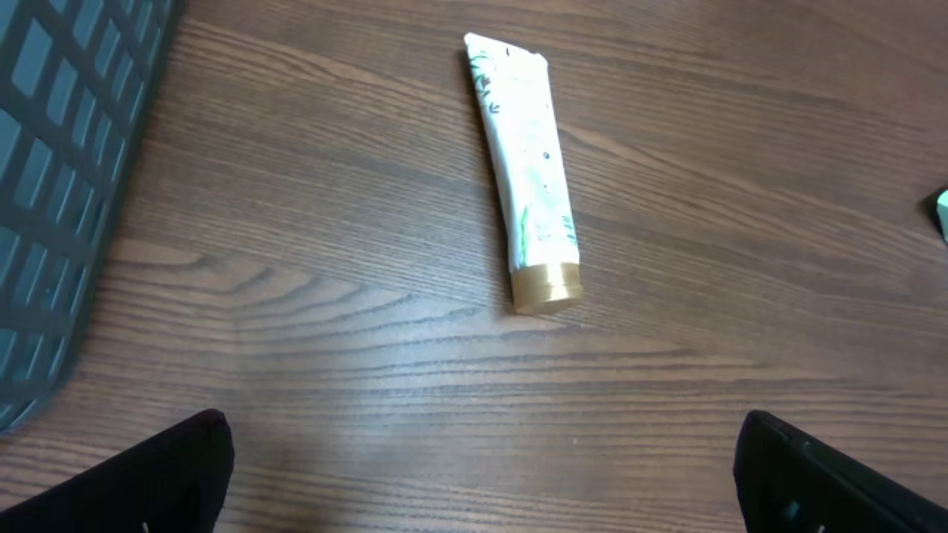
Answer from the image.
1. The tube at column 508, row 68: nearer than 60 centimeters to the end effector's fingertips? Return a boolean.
true
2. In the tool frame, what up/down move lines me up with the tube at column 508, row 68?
4.8 centimeters up
